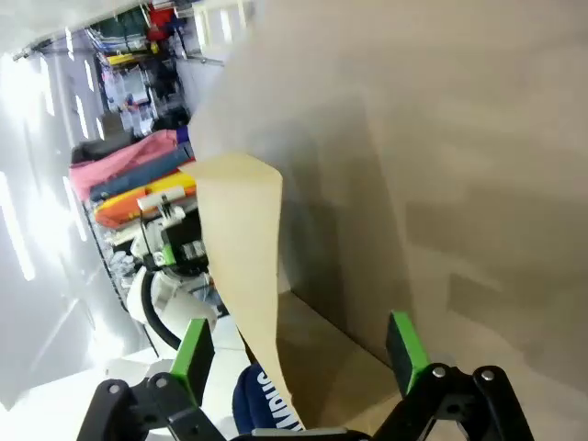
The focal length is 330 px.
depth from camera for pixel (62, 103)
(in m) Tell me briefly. 4.94 m or so.
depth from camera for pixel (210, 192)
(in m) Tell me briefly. 0.28 m or so.
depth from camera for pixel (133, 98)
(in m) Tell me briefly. 6.36 m or so.
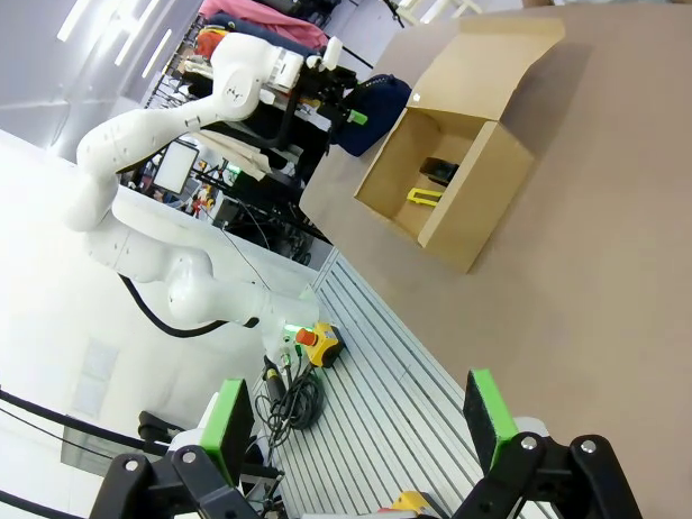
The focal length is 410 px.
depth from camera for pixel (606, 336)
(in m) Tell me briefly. 0.33 m or so.
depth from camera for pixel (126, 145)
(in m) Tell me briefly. 0.68 m or so.
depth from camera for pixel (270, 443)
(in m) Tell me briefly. 1.03 m or so.
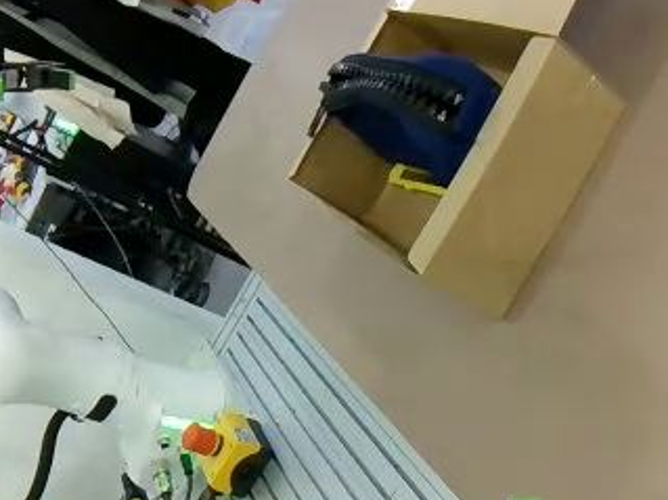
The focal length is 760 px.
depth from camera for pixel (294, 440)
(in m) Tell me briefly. 0.90 m or so.
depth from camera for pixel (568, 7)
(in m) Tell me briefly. 0.47 m or so.
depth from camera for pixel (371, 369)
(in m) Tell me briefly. 0.62 m or so.
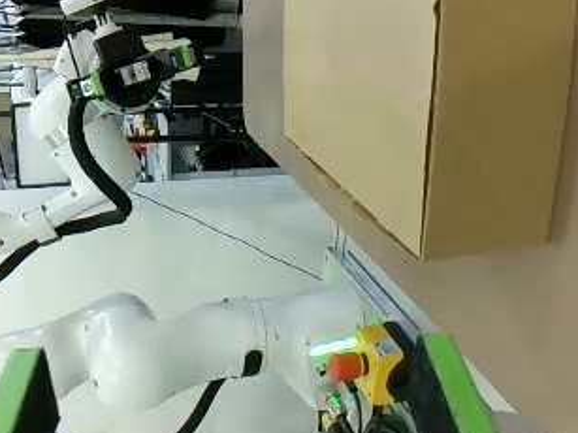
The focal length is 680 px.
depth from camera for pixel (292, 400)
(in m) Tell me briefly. 2.43 m or so.
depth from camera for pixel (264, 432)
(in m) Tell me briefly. 2.45 m or so.
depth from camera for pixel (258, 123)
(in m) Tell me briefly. 0.98 m or so.
